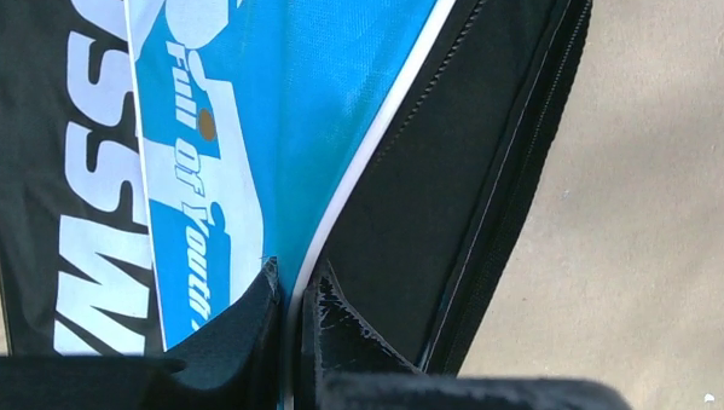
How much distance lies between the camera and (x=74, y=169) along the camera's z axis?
0.792 ft

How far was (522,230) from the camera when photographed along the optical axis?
0.275 metres

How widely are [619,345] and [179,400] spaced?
30.6 centimetres

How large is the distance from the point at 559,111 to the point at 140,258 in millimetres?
217

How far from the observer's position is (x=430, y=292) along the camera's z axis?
0.279 meters

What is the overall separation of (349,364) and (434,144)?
0.186m

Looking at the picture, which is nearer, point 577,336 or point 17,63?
point 17,63

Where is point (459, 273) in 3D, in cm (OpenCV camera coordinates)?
(5.0, 3.6, 27.7)

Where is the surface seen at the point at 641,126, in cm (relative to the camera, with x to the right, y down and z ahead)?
(13.7, -3.9, 26.2)

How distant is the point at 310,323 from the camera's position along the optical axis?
0.320 ft

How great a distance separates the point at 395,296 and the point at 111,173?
156 millimetres

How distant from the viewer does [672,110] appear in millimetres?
260

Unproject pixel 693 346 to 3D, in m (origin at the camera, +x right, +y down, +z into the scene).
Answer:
(0.182, 0.078, 0.300)

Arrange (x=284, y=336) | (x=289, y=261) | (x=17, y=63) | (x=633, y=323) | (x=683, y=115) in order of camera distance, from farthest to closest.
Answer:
(x=633, y=323) > (x=683, y=115) > (x=17, y=63) > (x=289, y=261) > (x=284, y=336)

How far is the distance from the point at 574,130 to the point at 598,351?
0.126 meters

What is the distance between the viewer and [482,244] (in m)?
0.275

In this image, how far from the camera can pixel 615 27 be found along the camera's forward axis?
0.810 ft

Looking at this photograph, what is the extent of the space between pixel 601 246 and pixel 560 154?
56 millimetres

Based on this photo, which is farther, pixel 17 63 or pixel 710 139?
pixel 710 139

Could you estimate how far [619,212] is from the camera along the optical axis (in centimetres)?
27.5

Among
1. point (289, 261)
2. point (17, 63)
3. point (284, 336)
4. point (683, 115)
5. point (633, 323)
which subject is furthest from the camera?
point (633, 323)

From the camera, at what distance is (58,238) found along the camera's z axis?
0.249 m

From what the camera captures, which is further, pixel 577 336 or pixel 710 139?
pixel 577 336
